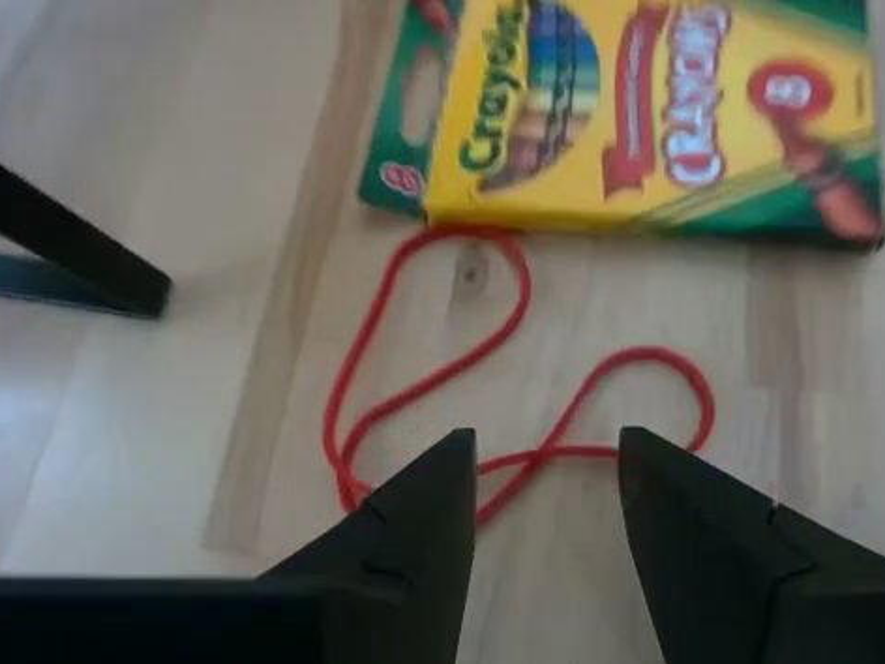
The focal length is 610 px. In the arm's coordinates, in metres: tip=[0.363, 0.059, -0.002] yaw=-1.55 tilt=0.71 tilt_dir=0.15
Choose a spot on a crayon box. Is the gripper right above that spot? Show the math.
Crayon box: pixel (644, 113)
Where the gripper would land: (554, 462)
Offset right in the image ≈ 0.023 m
Offset up in the image ≈ 0.076 m
Image right, in the arm's axes = (cos(yaw), sin(yaw)) = (cos(-1.55), sin(-1.55)) = (0.021, -1.000)
Image up, in the arm's axes = (-sin(yaw), cos(yaw)) = (1.000, 0.021)
Move = offset right × image right + offset up × image up = 0.023 × (0.021, -1.000) + 0.076 × (1.000, 0.021) = (0.076, -0.021) m
Goal = tip + move = (0.363, 0.059) + (0.076, -0.021) = (0.439, 0.038) m
Distance to move = √(0.076² + (-0.021)²) = 0.079 m
Lined up (within 0.02 m)? 0.079 ≥ 0.02, so no
